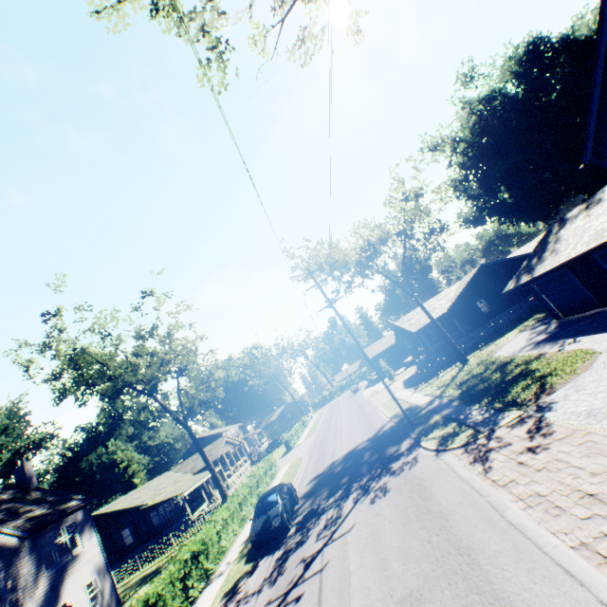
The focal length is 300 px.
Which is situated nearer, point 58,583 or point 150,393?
point 58,583

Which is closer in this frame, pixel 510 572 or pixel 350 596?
pixel 510 572

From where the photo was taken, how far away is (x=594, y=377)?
428 inches

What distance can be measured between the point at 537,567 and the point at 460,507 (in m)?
3.05

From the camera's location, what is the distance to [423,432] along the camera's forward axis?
1605 cm

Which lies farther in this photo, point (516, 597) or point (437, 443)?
point (437, 443)

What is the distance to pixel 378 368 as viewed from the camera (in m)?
62.5

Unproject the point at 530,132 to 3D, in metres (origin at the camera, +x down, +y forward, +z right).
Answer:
(-21.61, 38.31, 28.67)

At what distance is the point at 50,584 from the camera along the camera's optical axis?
17.7 metres

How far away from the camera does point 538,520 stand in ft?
21.6

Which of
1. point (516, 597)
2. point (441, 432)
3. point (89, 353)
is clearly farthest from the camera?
point (89, 353)

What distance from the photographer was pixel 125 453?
6081 cm

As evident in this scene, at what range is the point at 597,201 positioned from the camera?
18297mm

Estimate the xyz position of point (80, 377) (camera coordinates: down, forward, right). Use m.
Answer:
(6.70, 27.31, -20.10)

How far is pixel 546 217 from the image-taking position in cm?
4134

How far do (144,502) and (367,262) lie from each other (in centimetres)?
3548

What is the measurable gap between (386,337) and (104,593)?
186 feet

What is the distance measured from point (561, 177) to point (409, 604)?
4903 centimetres

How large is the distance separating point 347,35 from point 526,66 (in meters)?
44.9

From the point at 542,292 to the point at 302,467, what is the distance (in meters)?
23.5

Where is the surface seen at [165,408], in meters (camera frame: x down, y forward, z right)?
(10.14, 29.36, -13.35)

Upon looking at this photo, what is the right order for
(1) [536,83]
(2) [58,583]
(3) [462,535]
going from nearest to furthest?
(3) [462,535]
(2) [58,583]
(1) [536,83]

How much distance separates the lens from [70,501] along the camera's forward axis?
868 inches
